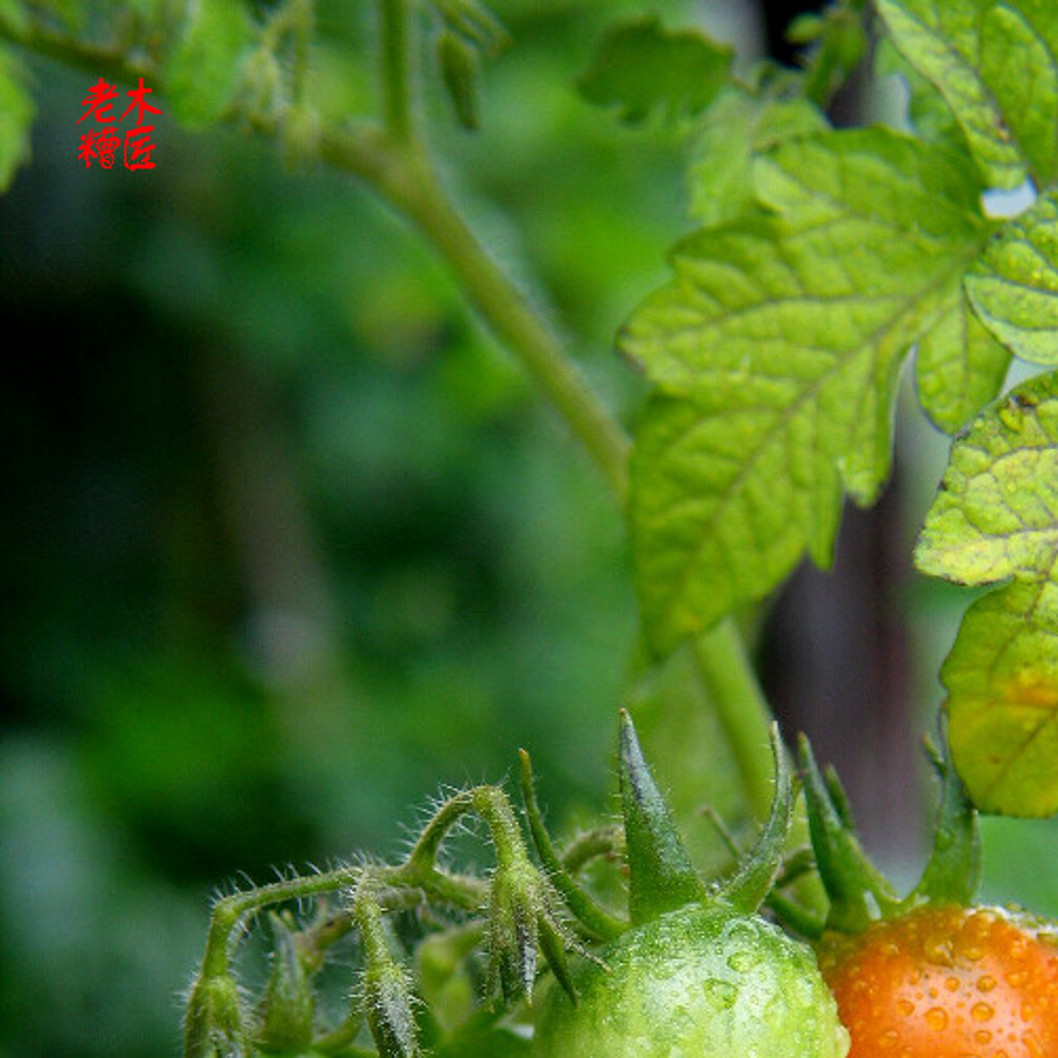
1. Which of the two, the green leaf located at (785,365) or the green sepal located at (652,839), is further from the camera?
The green leaf is farther.
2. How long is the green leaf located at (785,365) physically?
1.9 inches.
